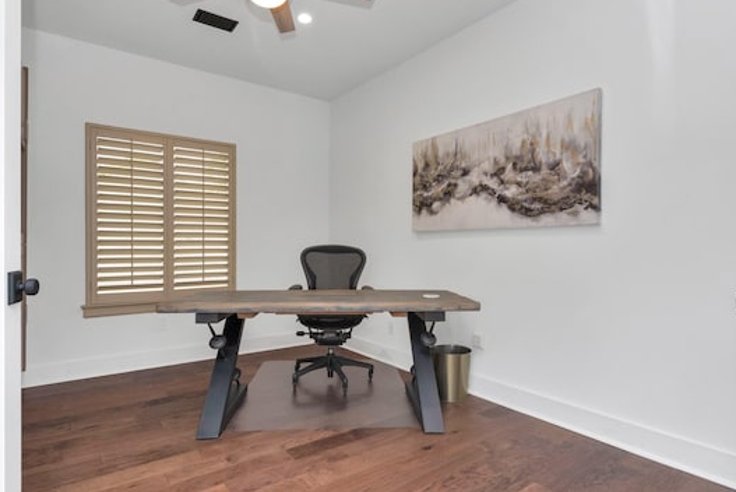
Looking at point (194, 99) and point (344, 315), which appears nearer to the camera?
point (344, 315)

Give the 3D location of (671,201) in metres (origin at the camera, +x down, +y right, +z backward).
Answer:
(-0.22, 1.48, -2.03)

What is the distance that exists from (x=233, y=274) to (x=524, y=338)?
2.73m

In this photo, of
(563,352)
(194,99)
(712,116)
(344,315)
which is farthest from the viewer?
(194,99)

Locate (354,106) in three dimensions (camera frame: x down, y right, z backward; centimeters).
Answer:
(-147, -15, -430)

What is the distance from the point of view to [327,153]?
4.70m

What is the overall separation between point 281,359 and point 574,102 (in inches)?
122

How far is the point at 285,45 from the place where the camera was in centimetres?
335

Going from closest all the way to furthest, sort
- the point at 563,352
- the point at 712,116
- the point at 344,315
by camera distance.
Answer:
the point at 712,116, the point at 563,352, the point at 344,315

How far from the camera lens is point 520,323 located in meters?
2.72

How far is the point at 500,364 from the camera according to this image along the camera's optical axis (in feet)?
9.31

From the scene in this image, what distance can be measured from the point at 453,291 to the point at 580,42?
182 centimetres

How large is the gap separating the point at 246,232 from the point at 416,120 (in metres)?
2.00

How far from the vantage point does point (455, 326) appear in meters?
3.15

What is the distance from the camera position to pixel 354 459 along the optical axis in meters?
2.10

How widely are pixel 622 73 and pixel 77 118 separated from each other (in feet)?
12.7

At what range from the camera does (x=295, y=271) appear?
4469mm

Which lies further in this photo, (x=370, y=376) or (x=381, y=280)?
(x=381, y=280)

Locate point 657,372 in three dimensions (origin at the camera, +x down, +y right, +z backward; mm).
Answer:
(631, 1446, -2105)

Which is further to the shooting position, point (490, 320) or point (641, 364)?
point (490, 320)

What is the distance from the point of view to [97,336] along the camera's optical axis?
3.37 metres

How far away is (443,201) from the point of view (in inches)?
127

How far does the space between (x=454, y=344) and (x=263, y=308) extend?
1572 mm
